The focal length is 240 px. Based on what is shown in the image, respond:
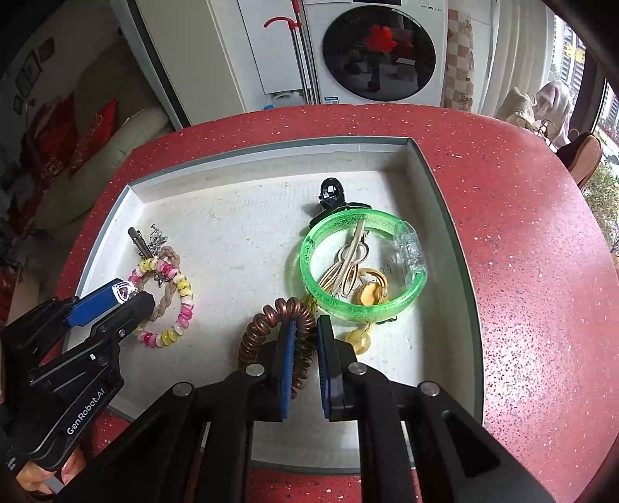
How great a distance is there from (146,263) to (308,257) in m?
0.13

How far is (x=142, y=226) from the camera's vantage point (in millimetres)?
211

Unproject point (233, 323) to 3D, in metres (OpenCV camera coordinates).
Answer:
(-0.043, 0.037, 0.142)

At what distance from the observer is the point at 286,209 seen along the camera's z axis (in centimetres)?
18.1

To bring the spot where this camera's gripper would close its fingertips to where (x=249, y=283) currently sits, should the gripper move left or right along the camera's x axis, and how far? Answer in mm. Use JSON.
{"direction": "left", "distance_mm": 36}

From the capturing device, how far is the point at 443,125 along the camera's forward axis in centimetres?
22.3

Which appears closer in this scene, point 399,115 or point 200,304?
point 200,304

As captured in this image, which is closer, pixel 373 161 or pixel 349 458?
pixel 349 458

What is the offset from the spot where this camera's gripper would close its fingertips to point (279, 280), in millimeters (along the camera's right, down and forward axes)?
(-16, -26, 23)

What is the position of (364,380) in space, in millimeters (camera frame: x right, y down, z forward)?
(21, 40, 72)

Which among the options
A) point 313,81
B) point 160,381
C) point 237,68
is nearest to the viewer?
point 160,381

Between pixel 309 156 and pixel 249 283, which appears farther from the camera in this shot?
pixel 309 156

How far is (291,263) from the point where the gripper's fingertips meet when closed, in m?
0.05

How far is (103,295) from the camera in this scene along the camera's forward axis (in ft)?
0.42

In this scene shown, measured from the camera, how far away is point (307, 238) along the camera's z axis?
143mm

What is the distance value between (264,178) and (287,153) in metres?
0.03

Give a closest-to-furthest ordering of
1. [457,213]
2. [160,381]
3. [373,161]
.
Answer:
1. [160,381]
2. [457,213]
3. [373,161]

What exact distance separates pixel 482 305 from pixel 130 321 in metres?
0.23

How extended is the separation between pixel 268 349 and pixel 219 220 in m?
0.13

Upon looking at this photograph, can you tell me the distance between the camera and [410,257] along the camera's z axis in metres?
0.12

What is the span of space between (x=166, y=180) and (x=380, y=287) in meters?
0.22

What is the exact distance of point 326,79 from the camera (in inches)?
32.50

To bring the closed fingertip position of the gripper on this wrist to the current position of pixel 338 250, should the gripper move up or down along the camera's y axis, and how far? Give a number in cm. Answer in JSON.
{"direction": "up", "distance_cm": 4.5}

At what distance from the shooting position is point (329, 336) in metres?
0.10

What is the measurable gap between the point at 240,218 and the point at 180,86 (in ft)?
2.93

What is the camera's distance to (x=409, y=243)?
130 mm

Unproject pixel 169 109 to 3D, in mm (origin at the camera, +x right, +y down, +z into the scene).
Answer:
(-567, -659, 734)
